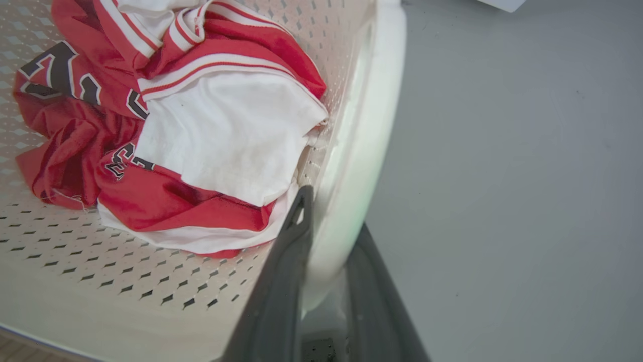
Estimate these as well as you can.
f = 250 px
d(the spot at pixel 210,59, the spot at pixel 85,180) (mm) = 162
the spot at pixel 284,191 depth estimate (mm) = 224
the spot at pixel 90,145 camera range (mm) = 224
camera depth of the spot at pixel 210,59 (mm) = 205
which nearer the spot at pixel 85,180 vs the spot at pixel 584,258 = spot at pixel 85,180
